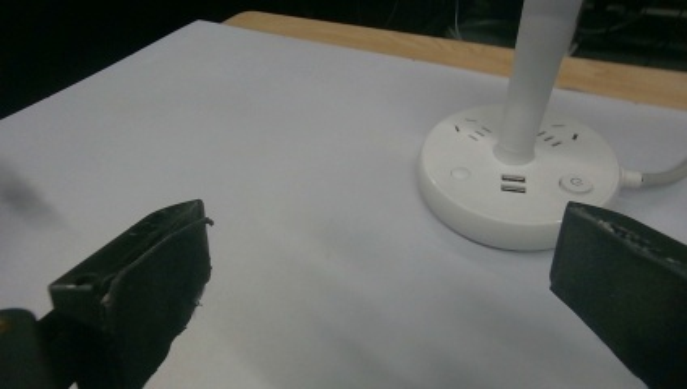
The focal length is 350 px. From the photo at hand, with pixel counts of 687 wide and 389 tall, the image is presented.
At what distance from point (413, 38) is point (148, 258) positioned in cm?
47.5

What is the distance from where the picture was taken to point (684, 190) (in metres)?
0.22

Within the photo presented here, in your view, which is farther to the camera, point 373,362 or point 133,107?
point 133,107

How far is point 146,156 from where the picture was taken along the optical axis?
33.2cm

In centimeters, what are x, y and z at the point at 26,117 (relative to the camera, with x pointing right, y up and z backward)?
(-38.1, 9.2, -42.2)

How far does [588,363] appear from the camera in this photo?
16.3cm

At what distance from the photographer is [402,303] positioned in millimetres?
197

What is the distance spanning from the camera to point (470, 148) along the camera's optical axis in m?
0.23

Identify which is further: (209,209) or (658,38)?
(658,38)

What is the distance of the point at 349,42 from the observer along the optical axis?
0.48m

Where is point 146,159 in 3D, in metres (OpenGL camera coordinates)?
(-0.184, 0.032, -0.329)

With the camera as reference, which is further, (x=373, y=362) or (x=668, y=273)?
(x=373, y=362)

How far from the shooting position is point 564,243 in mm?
82

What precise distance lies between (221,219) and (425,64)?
26.4 centimetres

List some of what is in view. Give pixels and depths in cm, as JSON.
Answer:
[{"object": "lamp", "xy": [517, 174], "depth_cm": 21.1}]

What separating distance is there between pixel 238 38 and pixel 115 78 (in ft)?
0.57

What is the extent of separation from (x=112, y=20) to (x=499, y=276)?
2.362ft

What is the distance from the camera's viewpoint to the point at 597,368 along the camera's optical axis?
6.36 inches
